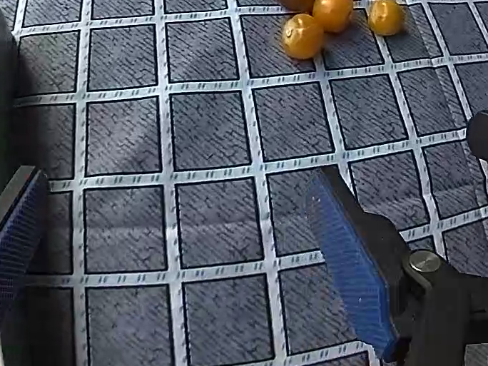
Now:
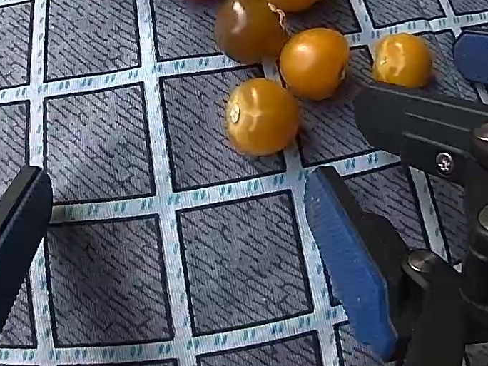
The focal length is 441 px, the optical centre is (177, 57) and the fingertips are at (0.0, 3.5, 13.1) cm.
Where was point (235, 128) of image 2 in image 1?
[286, 41]
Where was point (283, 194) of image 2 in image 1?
[315, 83]
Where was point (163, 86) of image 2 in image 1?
[242, 20]
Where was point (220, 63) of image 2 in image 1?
[276, 10]
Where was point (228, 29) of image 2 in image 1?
out of view
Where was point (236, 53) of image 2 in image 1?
[286, 4]
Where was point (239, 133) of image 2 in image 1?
[290, 43]
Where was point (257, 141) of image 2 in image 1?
[299, 51]
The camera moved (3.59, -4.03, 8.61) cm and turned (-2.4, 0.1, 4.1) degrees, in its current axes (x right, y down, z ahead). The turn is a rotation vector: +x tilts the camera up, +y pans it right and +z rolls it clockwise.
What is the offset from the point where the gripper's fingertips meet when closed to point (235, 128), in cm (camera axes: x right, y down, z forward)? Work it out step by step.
In image 1: (286, 41)
Lens distortion: small
With the camera's turn undone = (286, 41) rotated by (2.4, -0.1, -4.1) degrees = (283, 15)
Disparity in y = 15 - 128 = -113 px
Pixels from centre = 15 - 57 = -42 px
Depth = (focal length * move down - pixels from centre * move ahead) / disparity = (441 * (-4.03) - (-42) * 8.61) / (-113) = (-1777.23 - (-361.62)) / (-113) = -1415.61 / (-113) = 12.5 cm
Right of the camera = (x - centre x) * depth / focal length = (235 - 177) * 12.5 / 441 = 1.6 cm
Down from the camera = (y - centre y) * depth / focal length = (128 - 57) * 12.5 / 441 = 2.0 cm
From the fingertips = (right, down, depth) - fingertips = (1.6, 2.0, 12.5) - (0.0, 3.5, 13.1) = (1.6, -1.5, -0.6) cm
Between the fingers? maybe
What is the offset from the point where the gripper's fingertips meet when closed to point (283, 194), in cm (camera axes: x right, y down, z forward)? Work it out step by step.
In image 1: (315, 83)
Lens distortion: small
With the camera's turn undone = (315, 83) rotated by (2.4, -0.1, -4.1) degrees = (315, 55)
Disparity in y = 55 - 194 = -139 px
Pixels from centre = 55 - 57 = -2 px
Depth = (focal length * move down - pixels from centre * move ahead) / disparity = (441 * (-4.03) - (-2) * 8.61) / (-139) = (-1777.23 - (-17.22)) / (-139) = -1760.01 / (-139) = 12.7 cm
Right of the camera ≈ 3.2 cm
Down from the camera ≈ 4.2 cm
From the fingertips = (right, down, depth) - fingertips = (3.2, 4.2, 12.7) - (0.0, 3.5, 13.1) = (3.2, 0.7, -0.4) cm
Between the fingers? maybe
